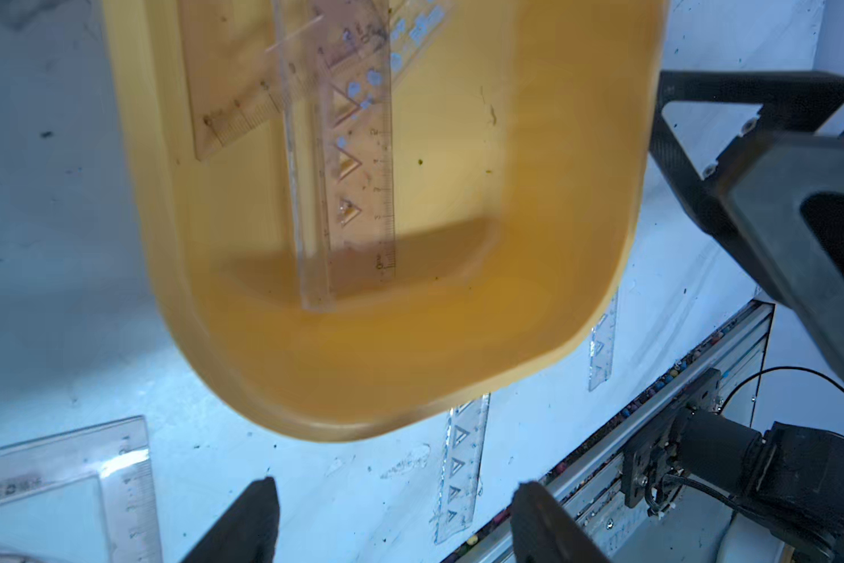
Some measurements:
Q: Determine the left-right offset of the ruler seen at 40,467 from the fingertips.
A: Left: 10.9 cm.
Q: What's the distance to the ruler seen at 40,467 from the camera position?
A: Approx. 11.6 cm.
